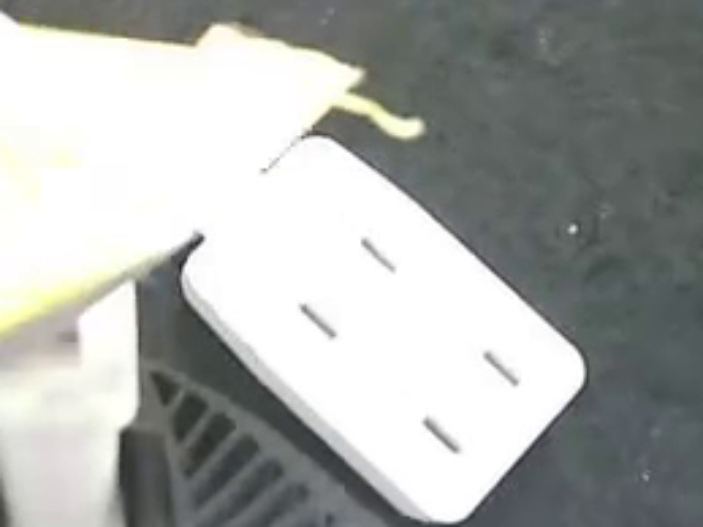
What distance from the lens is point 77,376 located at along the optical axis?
0.366 feet

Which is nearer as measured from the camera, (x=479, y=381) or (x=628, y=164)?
(x=479, y=381)

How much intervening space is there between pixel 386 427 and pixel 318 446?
0.067ft

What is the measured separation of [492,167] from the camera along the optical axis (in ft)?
0.616

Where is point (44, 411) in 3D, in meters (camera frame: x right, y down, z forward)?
(-0.028, 0.013, 0.109)

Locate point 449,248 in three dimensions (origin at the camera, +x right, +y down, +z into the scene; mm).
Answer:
(12, -2, 164)

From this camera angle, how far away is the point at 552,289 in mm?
188

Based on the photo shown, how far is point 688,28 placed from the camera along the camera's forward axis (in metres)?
0.200

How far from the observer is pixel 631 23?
19.7 centimetres

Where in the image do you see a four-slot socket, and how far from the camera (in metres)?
[389,362], 0.159 metres

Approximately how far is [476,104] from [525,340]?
0.042 m

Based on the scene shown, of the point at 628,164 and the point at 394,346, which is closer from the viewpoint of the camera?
the point at 394,346

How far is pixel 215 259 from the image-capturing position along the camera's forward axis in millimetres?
158

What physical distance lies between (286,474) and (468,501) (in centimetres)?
5.3

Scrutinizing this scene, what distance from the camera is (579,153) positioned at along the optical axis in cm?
19.2

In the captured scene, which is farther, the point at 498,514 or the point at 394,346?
the point at 498,514

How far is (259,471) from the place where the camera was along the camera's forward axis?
11.0 centimetres

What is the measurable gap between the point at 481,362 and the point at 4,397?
71 mm

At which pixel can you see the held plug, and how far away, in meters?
[63,514], 0.112 meters
